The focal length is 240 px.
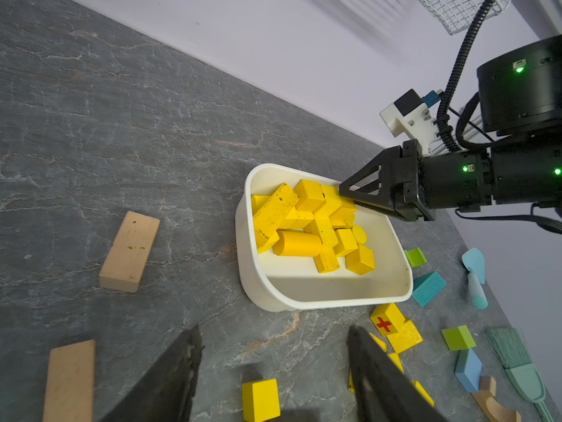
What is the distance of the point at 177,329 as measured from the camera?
0.215 metres

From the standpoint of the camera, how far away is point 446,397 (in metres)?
0.352

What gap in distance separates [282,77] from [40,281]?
1.703ft

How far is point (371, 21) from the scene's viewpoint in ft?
1.594

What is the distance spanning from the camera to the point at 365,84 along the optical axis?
58.7 centimetres

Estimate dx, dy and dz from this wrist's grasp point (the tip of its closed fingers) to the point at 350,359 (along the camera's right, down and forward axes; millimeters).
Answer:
(32, 5, -1)

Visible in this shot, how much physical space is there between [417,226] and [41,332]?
25.48 inches

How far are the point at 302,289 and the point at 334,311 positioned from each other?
0.055m

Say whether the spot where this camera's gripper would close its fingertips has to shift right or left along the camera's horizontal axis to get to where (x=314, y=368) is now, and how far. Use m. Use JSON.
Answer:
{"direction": "right", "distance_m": 0.042}

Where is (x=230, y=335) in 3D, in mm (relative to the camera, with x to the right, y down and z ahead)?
(-51, 117, 237)

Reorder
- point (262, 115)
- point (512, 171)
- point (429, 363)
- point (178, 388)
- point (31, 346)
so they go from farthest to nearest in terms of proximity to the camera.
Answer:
point (262, 115), point (429, 363), point (512, 171), point (31, 346), point (178, 388)

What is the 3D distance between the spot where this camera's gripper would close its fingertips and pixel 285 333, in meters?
0.191

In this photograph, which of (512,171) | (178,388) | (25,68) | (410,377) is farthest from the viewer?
(410,377)

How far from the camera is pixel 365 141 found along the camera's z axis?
0.668 m

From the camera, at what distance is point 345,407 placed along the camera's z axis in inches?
10.39

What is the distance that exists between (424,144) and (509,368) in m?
0.471

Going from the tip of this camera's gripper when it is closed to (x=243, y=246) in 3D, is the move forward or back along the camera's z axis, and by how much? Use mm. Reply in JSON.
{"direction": "forward", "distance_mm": 150}

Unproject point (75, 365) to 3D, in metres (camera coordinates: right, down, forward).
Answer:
(-0.143, 0.101, 0.158)

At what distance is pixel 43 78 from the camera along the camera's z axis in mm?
260

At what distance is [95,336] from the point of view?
18.2 centimetres

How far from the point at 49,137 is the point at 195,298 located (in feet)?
0.719

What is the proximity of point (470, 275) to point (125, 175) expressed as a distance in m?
0.705

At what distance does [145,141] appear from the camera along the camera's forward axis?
0.961 feet

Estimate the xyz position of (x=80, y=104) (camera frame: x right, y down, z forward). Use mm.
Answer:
(-241, -120, 271)

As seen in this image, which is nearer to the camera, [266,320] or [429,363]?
[266,320]

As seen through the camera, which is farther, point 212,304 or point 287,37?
point 287,37

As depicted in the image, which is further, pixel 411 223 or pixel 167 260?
pixel 411 223
